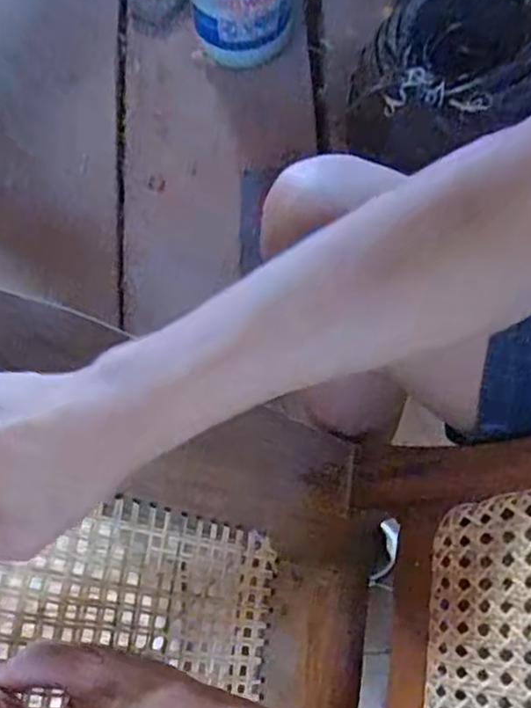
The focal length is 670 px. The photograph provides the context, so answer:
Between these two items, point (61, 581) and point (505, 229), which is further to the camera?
point (61, 581)

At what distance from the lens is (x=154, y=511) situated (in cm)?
42.6

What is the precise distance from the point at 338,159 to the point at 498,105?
551 mm

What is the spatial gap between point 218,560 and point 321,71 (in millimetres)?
972

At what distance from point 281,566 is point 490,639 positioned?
0.506 ft

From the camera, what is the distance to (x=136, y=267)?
114.5cm

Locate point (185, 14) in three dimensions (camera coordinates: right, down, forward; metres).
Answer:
(-0.131, -0.527, 1.193)

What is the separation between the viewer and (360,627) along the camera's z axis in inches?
20.68

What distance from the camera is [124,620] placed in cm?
39.0

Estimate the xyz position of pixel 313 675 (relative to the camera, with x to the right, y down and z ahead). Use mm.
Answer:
(36, 246, 476)

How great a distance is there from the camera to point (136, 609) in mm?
399

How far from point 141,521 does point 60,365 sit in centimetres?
11.0

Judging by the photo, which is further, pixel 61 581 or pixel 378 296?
pixel 61 581

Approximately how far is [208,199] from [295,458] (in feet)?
2.346

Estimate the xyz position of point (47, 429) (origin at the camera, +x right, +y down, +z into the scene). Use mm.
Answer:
(-94, 34, 284)

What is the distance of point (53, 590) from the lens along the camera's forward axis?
365 mm

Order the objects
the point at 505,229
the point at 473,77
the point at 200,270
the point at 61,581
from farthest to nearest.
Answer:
the point at 200,270, the point at 473,77, the point at 61,581, the point at 505,229

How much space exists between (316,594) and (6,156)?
35.21 inches

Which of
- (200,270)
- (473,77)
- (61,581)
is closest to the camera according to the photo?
(61,581)

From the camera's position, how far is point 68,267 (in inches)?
43.84

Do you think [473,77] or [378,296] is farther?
[473,77]

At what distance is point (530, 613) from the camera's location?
1.320 ft

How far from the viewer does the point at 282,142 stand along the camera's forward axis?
117.5cm
